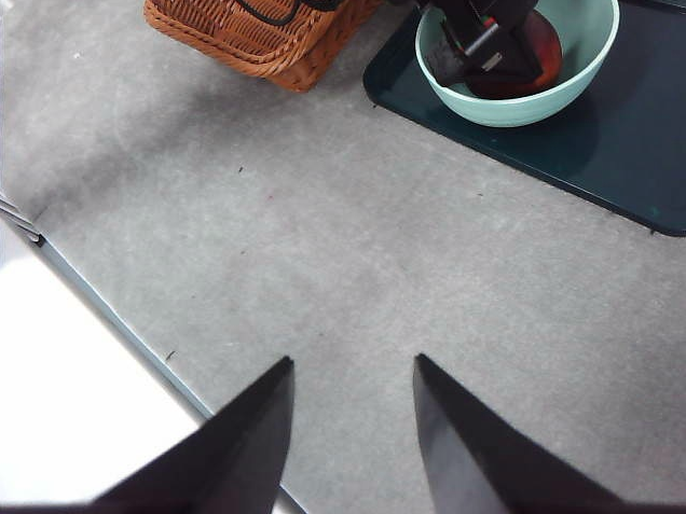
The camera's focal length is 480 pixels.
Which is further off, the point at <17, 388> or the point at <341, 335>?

point at <17, 388>

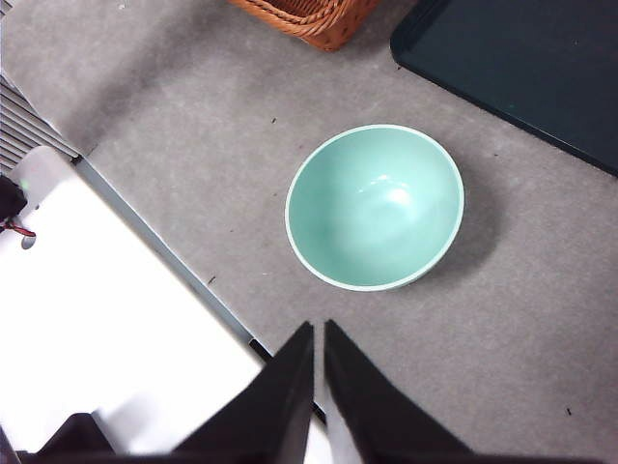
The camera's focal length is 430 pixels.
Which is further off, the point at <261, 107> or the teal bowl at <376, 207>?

point at <261, 107>

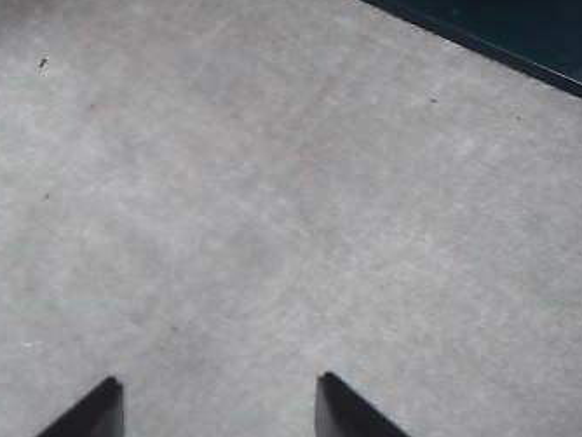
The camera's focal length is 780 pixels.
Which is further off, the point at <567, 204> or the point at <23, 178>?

point at <23, 178>

